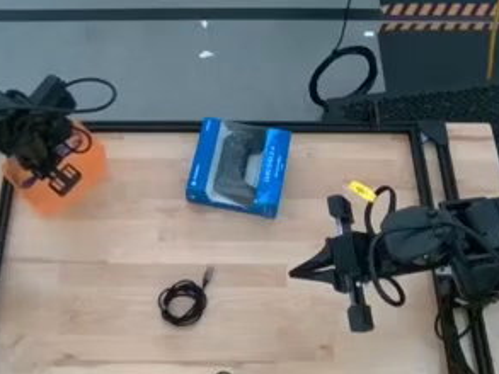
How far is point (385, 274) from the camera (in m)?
0.686
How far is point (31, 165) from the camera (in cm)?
97.3
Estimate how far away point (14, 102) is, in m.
0.821
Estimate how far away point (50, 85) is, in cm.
88.5
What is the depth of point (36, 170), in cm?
100.8
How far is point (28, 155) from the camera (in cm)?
92.6
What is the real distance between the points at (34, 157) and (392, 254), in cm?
61.0
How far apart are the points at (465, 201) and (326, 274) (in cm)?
19.2
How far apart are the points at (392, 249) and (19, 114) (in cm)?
56.7
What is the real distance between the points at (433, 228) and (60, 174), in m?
0.646
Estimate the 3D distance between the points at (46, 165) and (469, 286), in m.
0.761
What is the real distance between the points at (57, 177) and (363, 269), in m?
0.579
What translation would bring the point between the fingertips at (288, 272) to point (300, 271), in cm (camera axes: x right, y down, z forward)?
1.4, -0.4, -1.5
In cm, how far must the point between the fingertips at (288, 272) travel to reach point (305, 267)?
2.8
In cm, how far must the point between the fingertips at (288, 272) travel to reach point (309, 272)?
3.4
